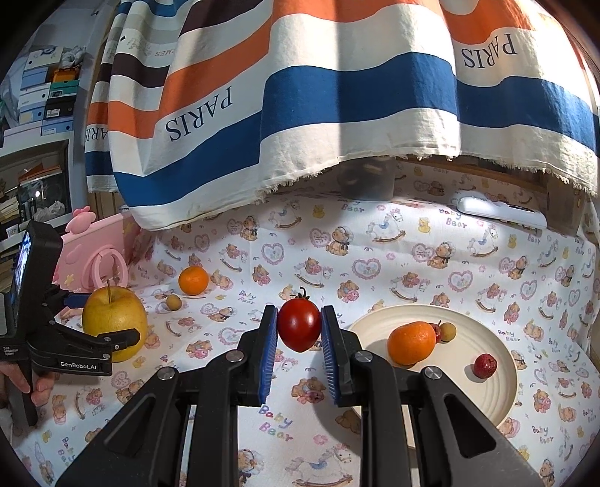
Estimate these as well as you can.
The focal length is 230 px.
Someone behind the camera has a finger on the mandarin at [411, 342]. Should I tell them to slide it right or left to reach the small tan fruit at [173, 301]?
Left
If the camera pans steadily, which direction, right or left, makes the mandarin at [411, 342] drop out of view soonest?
Left
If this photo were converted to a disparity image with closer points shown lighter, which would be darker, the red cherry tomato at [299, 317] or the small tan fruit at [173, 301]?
The small tan fruit
